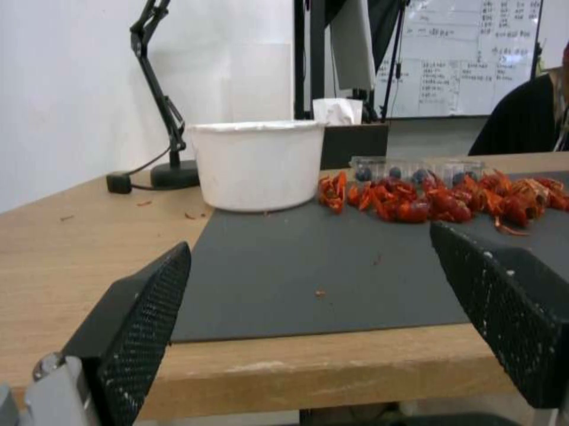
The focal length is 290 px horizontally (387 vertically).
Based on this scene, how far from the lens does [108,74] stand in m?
0.734

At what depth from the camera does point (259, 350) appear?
17.6 centimetres

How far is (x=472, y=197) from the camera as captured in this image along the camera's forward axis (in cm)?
35.3

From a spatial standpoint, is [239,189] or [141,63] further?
[141,63]

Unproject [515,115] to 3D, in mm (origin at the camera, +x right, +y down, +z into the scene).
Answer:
(1343, -432, 1652)

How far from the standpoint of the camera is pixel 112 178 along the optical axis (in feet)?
1.821

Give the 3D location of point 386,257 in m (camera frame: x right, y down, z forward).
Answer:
(0.099, 0.030, 0.277)

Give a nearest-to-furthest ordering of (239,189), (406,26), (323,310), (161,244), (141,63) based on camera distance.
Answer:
(323,310)
(161,244)
(239,189)
(141,63)
(406,26)

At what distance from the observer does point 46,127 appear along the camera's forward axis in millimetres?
753

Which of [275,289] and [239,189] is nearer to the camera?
[275,289]

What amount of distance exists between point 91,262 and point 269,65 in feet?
1.765

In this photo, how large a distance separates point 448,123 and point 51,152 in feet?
9.738

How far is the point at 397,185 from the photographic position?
41.1cm

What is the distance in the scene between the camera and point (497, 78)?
252.2cm

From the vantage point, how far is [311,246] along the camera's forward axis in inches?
12.03

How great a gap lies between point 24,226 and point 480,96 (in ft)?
10.246

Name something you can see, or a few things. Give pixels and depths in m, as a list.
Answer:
- mat [308,266]: 0.266 m
- written-on whiteboard [469,57]: 2.466 m
- desk [71,236]: 0.365 m
- bowl [258,166]: 0.381 m

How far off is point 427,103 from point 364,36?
1.633m
